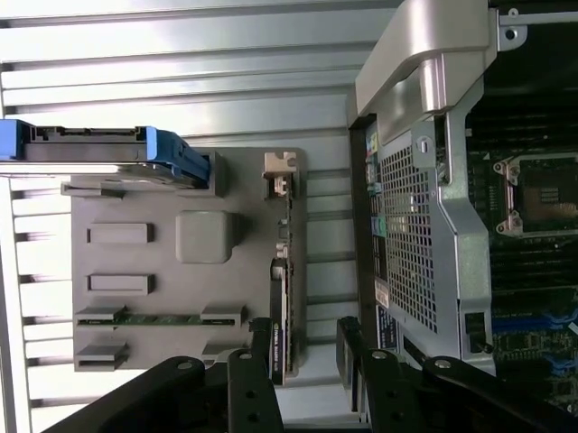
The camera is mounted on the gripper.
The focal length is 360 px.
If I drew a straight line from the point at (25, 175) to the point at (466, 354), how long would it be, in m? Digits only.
0.249
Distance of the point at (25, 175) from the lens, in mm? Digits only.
193
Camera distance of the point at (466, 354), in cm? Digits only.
17.2
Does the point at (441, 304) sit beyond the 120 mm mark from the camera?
Yes.
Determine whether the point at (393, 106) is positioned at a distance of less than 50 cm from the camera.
Yes.
